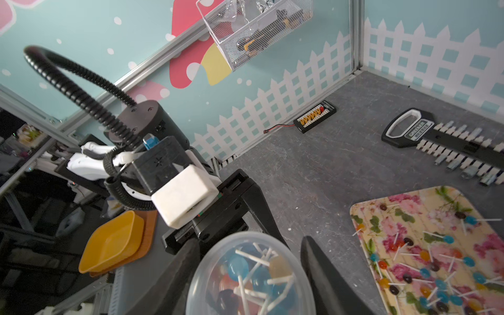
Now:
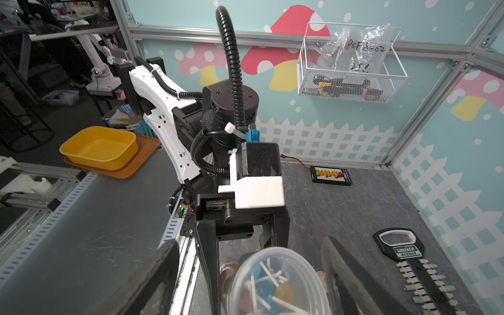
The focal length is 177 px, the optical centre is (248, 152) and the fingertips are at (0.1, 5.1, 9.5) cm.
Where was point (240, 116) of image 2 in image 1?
[131, 139]
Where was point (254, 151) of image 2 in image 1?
[146, 163]
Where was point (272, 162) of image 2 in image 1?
[173, 158]
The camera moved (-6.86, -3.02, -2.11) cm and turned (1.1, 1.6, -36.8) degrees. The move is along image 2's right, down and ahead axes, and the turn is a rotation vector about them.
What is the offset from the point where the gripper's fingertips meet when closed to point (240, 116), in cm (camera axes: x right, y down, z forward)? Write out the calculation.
In image 1: (131, 139)
Lens distortion: small
Without the rotation = (131, 139) rotated by (-1.1, -1.6, 36.8) degrees = (155, 72)
Shift in x = 155 − 240 = -85 px
Pixels from centre = 155 − 248 = -93 px
Depth = (focal length × move right − pixels from centre × move ahead) ÷ shift = (177 × (-6.86) − (-93) × (-2.11)) ÷ (-85) = (-1214.22 − 196.23) ÷ (-85) = -1410.45 ÷ (-85) = 16.6 cm
Right of the camera ≈ -0.7 cm
Down from the camera ≈ -3.2 cm
From the fingertips = (right, down, depth) − fingertips = (-0.7, -3.2, 16.6) − (0.1, 5.1, 9.5) = (-0.8, -8.3, 7.1) cm
Between the fingers? no
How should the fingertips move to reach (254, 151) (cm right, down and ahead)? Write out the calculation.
In image 1: (146, 163)
Lens distortion: small
Without the rotation = (146, 163) rotated by (-1.1, -1.6, 36.8) degrees = (153, 101)
Shift in x = 153 − 254 = -101 px
Pixels from centre = 153 − 248 = -95 px
Depth = (focal length × move right − pixels from centre × move ahead) ÷ shift = (177 × (-6.86) − (-95) × (-2.11)) ÷ (-101) = (-1214.22 − 200.45) ÷ (-101) = -1414.67 ÷ (-101) = 14.0 cm
Right of the camera = (x − centre x) × depth ÷ focal length = (254 − 248) × 14.0 ÷ 177 = 0.5 cm
Down from the camera = (y − centre y) × depth ÷ focal length = (151 − 152) × 14.0 ÷ 177 = -0.1 cm
From the fingertips = (right, down, depth) − fingertips = (0.5, -0.1, 14.0) − (0.1, 5.1, 9.5) = (0.4, -5.2, 4.5) cm
Between the fingers? no
